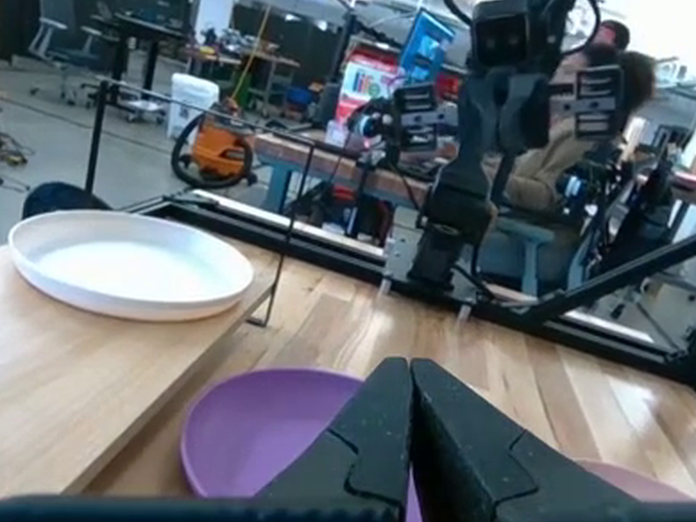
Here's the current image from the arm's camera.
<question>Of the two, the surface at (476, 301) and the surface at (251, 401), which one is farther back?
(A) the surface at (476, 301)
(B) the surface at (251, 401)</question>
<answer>(A)</answer>
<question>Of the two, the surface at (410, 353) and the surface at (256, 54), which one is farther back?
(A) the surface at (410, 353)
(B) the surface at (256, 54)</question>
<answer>(B)</answer>
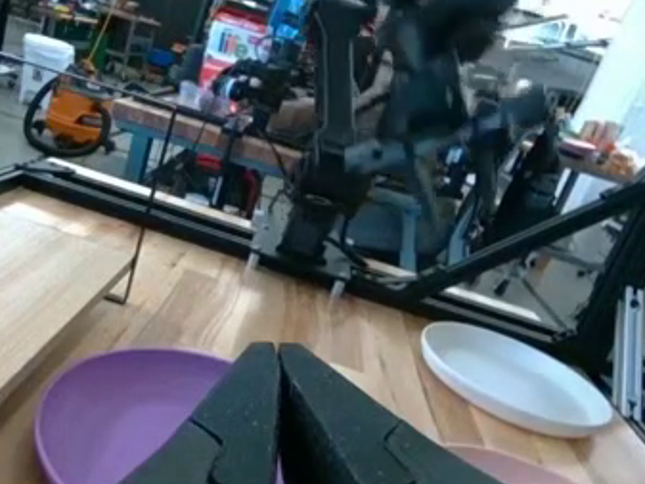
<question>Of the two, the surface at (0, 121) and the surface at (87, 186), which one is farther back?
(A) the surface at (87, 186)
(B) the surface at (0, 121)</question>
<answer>(B)</answer>
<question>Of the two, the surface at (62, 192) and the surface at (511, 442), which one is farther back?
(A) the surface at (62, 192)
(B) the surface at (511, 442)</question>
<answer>(A)</answer>
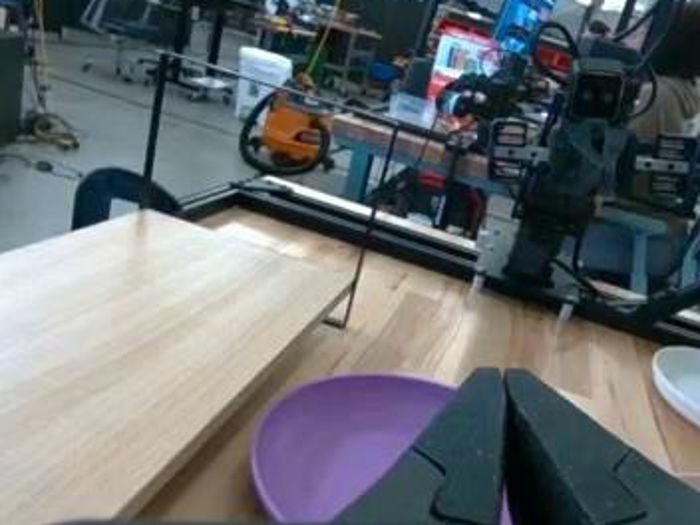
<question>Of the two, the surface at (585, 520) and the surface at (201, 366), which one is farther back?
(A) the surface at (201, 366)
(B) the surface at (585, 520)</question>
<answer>(A)</answer>
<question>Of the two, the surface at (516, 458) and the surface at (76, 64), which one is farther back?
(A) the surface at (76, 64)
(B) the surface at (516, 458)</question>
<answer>(A)</answer>
